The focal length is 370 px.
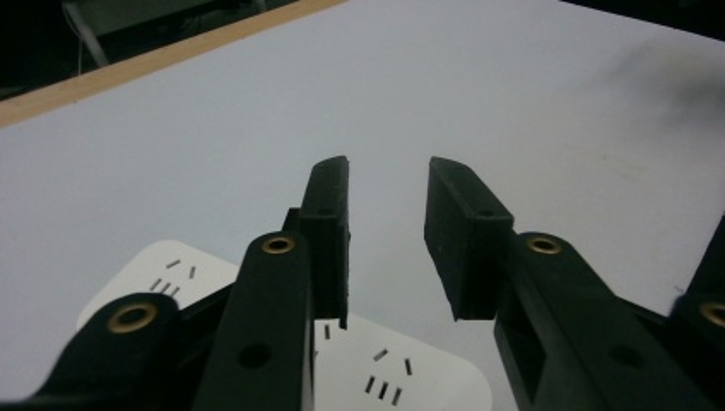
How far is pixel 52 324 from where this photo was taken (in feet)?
0.727

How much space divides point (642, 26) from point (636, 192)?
353 mm

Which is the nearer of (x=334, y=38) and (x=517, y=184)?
(x=517, y=184)

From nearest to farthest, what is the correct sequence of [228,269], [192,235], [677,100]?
[228,269], [192,235], [677,100]

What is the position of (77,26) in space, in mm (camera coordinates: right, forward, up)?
(-998, 1289, 627)

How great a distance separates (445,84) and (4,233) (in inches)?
16.06

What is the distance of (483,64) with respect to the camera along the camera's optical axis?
0.436m

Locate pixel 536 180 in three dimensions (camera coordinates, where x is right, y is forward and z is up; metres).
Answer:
(0.140, 0.298, 0.020)

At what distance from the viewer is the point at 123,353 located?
0.055m

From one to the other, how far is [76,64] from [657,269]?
68.87 inches

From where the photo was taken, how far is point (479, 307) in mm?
89

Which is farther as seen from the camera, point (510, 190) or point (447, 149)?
point (447, 149)

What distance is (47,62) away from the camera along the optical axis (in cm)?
128.4

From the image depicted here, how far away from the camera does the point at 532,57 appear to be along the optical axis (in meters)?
0.444

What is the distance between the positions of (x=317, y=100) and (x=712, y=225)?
346 mm

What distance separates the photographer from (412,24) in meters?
0.520

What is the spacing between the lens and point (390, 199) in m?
0.287

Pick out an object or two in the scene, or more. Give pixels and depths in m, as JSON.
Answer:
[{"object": "strip", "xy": [377, 374], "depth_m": 0.170}]
